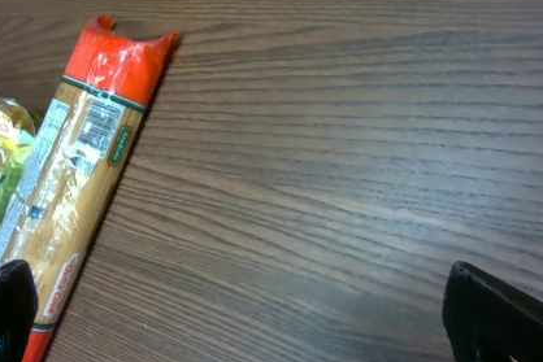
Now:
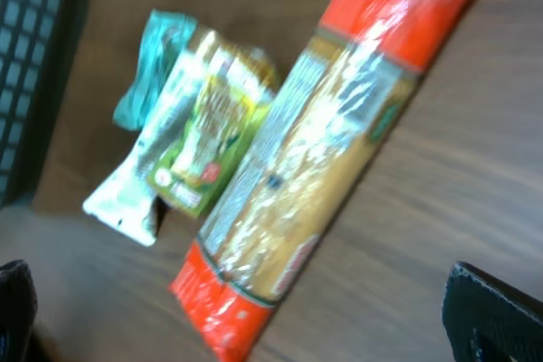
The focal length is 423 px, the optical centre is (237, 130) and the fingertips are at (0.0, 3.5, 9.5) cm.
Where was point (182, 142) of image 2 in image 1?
out of view
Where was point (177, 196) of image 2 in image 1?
out of view
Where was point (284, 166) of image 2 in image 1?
[43, 196]
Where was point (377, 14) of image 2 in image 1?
[105, 62]
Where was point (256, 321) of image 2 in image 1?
[36, 347]
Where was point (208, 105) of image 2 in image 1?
out of view
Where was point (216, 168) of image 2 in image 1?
out of view
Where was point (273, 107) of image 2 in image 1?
[34, 145]
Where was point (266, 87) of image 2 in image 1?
[21, 128]
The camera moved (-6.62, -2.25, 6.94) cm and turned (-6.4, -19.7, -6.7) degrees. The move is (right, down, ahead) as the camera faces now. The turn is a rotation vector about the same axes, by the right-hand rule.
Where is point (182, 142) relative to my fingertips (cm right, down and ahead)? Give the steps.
Match in image 1: out of view, so can't triangulate
Depth ≈ 32.4 cm
Right of the camera = (x - centre x) · depth / focal length = (182 - 237) · 32.4 / 423 = -4.2 cm
Down from the camera = (y - centre y) · depth / focal length = (142 - 130) · 32.4 / 423 = 0.9 cm
Offset = (right, down, depth) - fingertips = (-4.2, 0.9, 32.4) - (0.0, 3.5, 9.5) = (-4.2, -2.6, 22.9) cm
Between the fingers? no
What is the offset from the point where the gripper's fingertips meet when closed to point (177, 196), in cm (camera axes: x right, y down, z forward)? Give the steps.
Match in image 1: out of view, so can't triangulate
Depth ≈ 33.3 cm
Right of the camera = (x - centre x) · depth / focal length = (177 - 237) · 33.3 / 423 = -4.7 cm
Down from the camera = (y - centre y) · depth / focal length = (196 - 130) · 33.3 / 423 = 5.2 cm
Offset = (right, down, depth) - fingertips = (-4.7, 5.2, 33.3) - (0.0, 3.5, 9.5) = (-4.7, 1.7, 23.8) cm
Between the fingers? no
